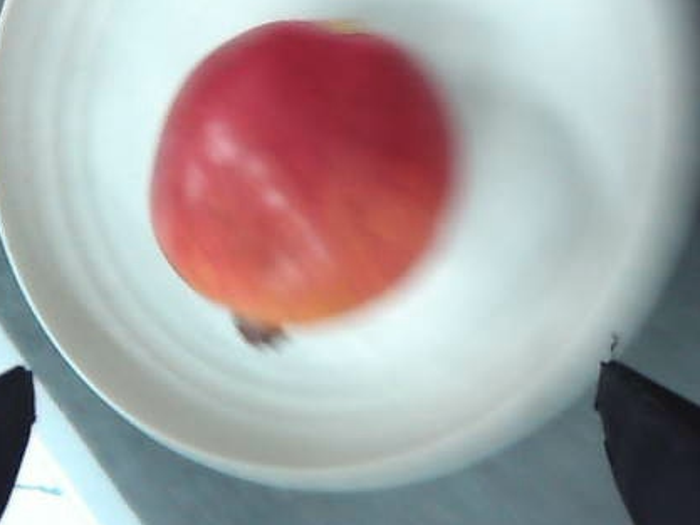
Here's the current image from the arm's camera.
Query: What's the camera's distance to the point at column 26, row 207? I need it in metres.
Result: The point at column 26, row 207 sits about 0.239m away.
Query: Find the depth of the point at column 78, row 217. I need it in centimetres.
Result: Its depth is about 24.3cm.
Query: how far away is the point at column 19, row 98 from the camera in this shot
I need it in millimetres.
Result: Roughly 231mm.
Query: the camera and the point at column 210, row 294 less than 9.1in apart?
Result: yes
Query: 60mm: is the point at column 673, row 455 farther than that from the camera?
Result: yes
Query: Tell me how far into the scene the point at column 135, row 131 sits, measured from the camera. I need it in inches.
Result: The depth is 9.3in.
